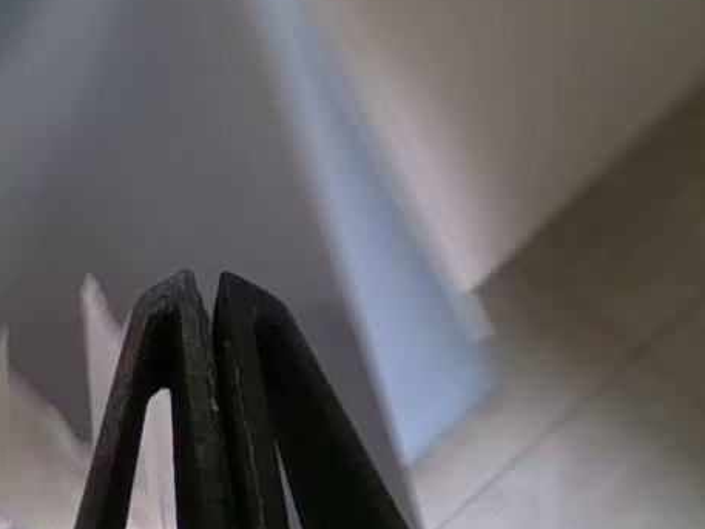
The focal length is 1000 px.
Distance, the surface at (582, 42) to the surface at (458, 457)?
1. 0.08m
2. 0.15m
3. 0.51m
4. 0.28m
3. 0.51m
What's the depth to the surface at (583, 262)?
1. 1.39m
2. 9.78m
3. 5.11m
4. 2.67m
1. 1.39m
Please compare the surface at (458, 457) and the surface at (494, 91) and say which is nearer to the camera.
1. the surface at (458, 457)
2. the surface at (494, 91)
2. the surface at (494, 91)
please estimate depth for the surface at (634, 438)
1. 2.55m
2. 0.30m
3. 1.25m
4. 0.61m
3. 1.25m
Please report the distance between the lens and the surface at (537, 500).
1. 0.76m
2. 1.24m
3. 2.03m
2. 1.24m
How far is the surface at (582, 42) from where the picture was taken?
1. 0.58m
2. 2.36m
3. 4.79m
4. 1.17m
4. 1.17m
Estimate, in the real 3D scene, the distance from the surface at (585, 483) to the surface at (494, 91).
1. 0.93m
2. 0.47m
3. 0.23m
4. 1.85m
2. 0.47m
